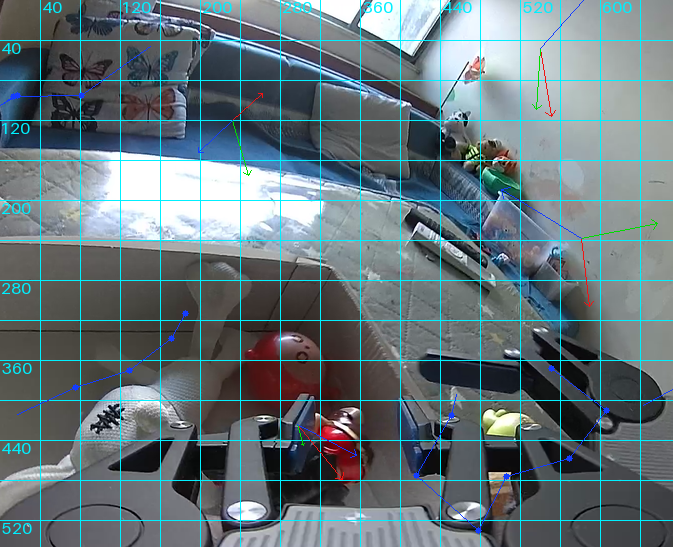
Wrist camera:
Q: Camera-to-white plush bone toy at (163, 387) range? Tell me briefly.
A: Roughly 17.0 cm.
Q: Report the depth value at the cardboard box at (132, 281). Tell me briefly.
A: 20.6 cm, roughly.
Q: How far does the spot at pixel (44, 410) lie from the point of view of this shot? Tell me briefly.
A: About 15.6 cm.
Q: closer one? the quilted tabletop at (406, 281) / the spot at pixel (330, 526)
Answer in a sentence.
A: The spot at pixel (330, 526) is closer.
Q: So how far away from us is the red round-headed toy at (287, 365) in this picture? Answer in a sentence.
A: The camera is 21.1 cm from the red round-headed toy at (287, 365).
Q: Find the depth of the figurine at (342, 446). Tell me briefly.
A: 17.9 cm, roughly.
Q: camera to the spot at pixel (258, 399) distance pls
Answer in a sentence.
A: It's about 22.5 cm away.
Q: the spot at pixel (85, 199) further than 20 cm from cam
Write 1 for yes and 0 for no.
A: 1
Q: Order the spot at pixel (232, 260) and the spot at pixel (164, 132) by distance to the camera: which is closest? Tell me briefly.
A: Closer: the spot at pixel (232, 260)
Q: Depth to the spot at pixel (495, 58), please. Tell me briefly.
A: Approximately 223.3 cm.
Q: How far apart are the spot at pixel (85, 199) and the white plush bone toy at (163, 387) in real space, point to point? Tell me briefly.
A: Somewhere around 25.2 cm.
